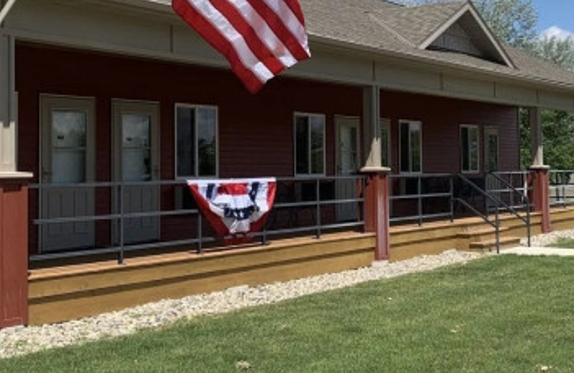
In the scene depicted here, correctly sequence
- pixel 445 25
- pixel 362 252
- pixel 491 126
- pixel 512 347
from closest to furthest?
pixel 512 347 < pixel 362 252 < pixel 445 25 < pixel 491 126

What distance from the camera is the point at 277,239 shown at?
14.1 meters

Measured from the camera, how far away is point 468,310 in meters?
10.4

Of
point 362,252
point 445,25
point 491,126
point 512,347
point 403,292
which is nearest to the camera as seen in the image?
point 512,347

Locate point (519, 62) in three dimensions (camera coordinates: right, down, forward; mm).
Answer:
(6178, -3277, 23216)

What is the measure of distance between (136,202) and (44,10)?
4759 mm

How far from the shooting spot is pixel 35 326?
9722 mm

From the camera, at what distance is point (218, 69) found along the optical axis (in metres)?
14.6

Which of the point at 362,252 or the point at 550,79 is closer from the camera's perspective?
the point at 362,252

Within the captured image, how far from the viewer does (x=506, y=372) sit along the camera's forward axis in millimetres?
7213

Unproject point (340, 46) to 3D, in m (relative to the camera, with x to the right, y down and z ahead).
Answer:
(0.84, -2.16, 13.64)

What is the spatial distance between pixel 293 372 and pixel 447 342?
5.98 ft

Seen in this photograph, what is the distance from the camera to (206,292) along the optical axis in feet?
39.3

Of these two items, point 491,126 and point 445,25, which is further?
point 491,126

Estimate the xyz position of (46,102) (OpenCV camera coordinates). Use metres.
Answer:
(-3.28, -1.17, 12.46)

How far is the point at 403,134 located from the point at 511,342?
12378 mm

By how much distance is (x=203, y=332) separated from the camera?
366 inches

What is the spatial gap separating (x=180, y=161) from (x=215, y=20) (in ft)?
31.4

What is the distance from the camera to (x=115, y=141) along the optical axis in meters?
13.4

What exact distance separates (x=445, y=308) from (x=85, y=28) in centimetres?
526

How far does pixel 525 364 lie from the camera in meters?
7.50

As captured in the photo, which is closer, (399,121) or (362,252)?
(362,252)

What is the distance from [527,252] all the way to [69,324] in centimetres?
958
